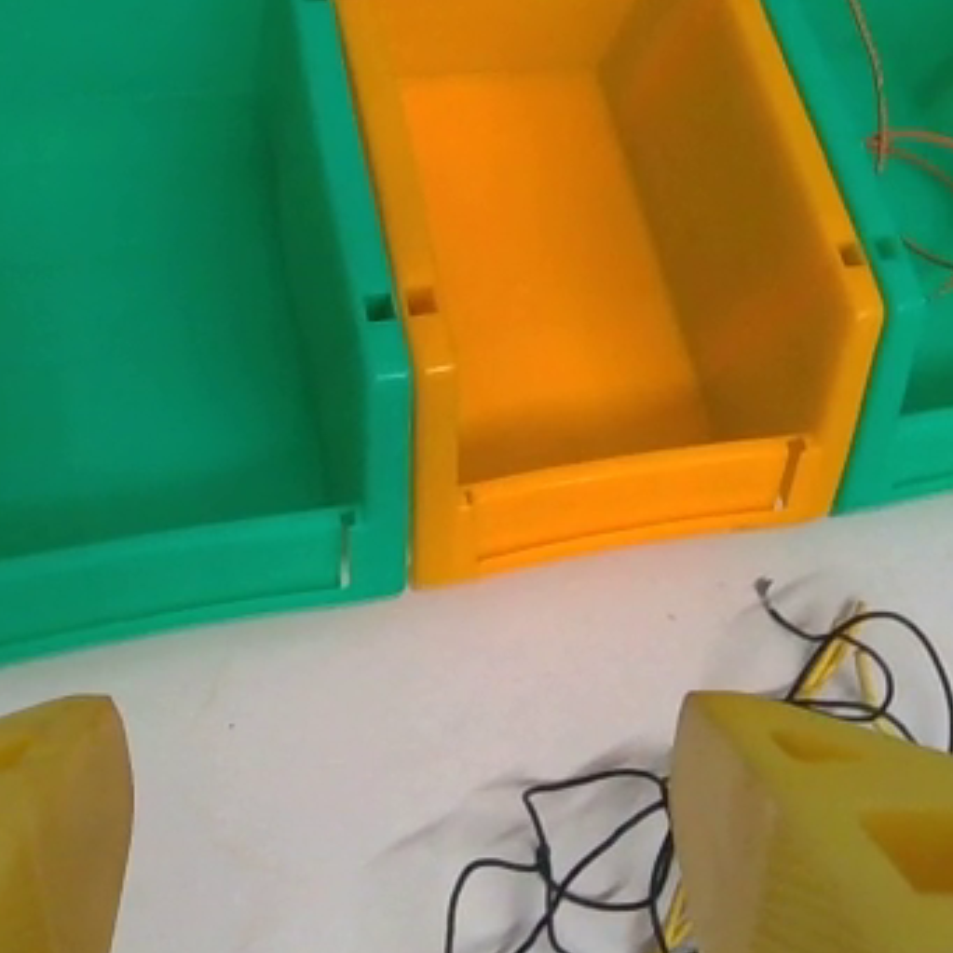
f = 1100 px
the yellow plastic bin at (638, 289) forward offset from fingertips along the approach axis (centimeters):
25
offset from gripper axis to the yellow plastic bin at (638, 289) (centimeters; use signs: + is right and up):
[+8, -6]
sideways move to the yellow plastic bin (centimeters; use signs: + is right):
+8
